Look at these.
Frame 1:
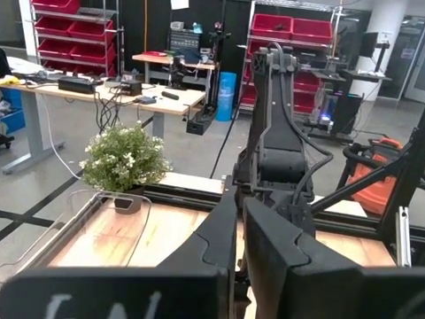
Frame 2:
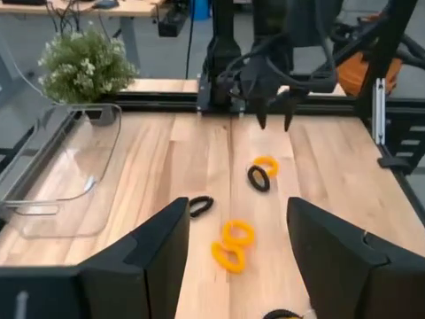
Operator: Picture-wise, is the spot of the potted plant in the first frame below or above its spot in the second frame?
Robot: below
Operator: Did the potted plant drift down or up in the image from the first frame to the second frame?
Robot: up
